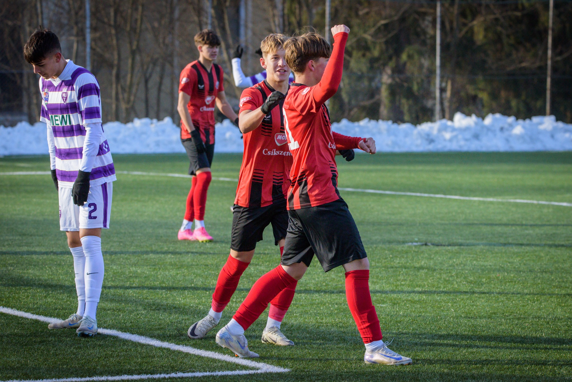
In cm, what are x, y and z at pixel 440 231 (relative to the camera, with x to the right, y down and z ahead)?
(190, 50, 1656)

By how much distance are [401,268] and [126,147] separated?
33275 mm

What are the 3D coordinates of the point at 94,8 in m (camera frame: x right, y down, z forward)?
(-7.95, -7.57, 55.81)

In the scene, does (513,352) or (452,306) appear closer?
(513,352)

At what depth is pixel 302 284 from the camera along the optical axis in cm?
1125

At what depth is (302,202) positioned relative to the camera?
7.23m

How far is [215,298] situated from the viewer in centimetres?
846

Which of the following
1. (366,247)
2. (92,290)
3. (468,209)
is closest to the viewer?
(92,290)

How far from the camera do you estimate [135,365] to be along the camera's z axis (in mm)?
7211

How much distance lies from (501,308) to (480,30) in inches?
2313

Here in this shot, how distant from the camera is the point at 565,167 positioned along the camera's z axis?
34.6 metres

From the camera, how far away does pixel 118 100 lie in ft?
177

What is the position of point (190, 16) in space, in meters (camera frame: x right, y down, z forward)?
(-4.11, -7.56, 58.09)

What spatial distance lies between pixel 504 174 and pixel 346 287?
24048 mm

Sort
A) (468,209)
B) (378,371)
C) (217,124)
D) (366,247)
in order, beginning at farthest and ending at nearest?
(217,124) → (468,209) → (366,247) → (378,371)

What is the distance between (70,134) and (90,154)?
1.32ft

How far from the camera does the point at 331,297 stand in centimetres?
1038

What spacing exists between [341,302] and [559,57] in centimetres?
5556

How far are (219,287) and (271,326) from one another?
45cm

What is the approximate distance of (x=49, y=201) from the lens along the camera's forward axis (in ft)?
70.5

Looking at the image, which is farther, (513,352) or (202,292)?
(202,292)

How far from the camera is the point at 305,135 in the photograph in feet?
23.7
